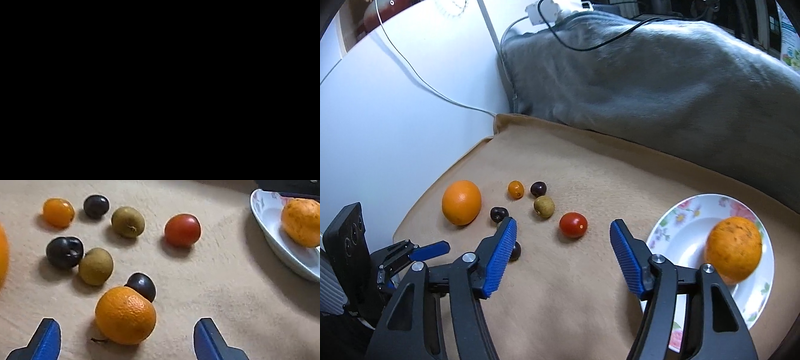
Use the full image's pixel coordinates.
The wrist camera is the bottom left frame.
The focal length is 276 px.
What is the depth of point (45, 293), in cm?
18.1
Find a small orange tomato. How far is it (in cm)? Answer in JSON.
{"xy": [58, 212], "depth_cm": 22.3}
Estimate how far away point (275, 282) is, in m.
0.251
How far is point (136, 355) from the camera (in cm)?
16.5
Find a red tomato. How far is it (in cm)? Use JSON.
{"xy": [182, 230], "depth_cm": 23.8}
